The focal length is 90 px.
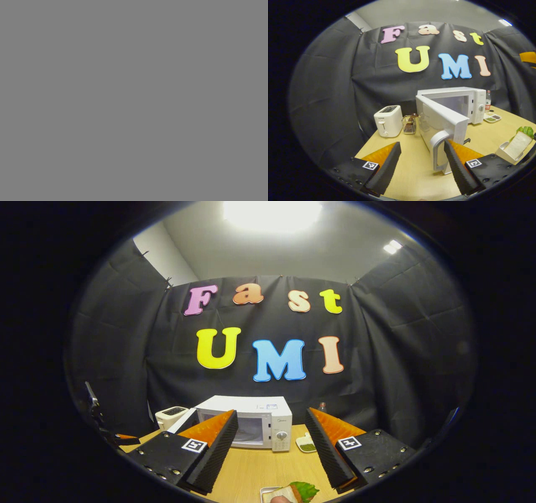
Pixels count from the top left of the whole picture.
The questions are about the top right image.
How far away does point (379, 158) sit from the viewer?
3.59 inches

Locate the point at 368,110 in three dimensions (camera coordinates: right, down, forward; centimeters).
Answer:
(-36.7, 12.0, 91.4)

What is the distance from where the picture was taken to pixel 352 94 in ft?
2.722

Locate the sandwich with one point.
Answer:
(517, 141)

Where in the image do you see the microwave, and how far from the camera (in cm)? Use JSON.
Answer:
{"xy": [464, 103], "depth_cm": 47.7}

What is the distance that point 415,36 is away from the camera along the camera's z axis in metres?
0.765

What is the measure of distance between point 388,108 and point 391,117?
0.512ft

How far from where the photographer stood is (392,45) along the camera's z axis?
80.8 cm

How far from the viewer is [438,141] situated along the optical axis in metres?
0.140

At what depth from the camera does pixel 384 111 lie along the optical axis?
60.3 cm

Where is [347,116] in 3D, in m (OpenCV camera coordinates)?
(-0.535, 0.166, 0.737)

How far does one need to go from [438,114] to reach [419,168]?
0.949 ft

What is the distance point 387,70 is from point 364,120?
0.654 m

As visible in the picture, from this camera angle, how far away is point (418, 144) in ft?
1.416

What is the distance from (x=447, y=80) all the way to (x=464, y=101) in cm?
38.6

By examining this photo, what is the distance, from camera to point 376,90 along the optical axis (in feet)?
2.816

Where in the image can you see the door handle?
[438,150]

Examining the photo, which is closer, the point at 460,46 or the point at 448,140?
the point at 448,140

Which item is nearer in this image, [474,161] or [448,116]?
[474,161]

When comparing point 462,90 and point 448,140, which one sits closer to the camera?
point 448,140

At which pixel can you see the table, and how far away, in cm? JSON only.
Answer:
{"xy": [486, 134], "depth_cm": 30.3}
